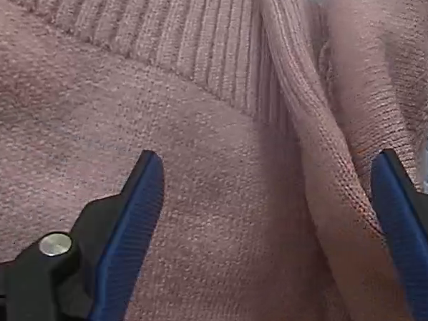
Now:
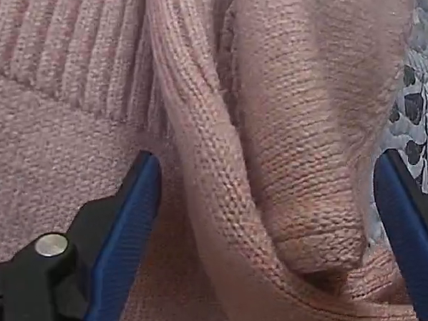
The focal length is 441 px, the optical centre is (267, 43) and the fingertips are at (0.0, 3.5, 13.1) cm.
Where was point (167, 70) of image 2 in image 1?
[292, 92]
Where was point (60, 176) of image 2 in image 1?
[238, 157]
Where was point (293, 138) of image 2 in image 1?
[379, 135]
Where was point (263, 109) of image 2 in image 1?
[360, 117]
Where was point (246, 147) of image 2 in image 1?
[349, 143]
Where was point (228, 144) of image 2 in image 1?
[339, 140]
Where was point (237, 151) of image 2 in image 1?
[344, 145]
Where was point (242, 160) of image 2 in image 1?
[347, 151]
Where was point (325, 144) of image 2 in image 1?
[399, 138]
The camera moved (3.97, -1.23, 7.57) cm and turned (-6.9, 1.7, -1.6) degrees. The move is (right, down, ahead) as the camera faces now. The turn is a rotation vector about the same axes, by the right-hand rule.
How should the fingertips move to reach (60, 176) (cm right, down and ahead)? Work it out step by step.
Match in image 1: (238, 157)
Lens distortion: too large to triangulate
Estimated depth ~ 11.3 cm
Right of the camera ~ -6.0 cm
Down from the camera ~ 3.8 cm
Offset = (right, down, depth) - fingertips = (-6.0, 3.8, 11.3) - (0.0, 3.5, 13.1) = (-6.0, 0.3, -1.8) cm
Between the fingers? no
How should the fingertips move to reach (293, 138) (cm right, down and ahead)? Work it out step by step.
Match in image 1: (379, 135)
Lens distortion: too large to triangulate
Estimated depth ~ 11.8 cm
Right of the camera = (x - centre x) * depth / focal length = (293 - 267) * 11.8 / 441 = 0.7 cm
Down from the camera = (y - centre y) * depth / focal length = (138 - 43) * 11.8 / 441 = 2.5 cm
Offset = (right, down, depth) - fingertips = (0.7, 2.5, 11.8) - (0.0, 3.5, 13.1) = (0.7, -1.0, -1.3) cm
Between the fingers? maybe
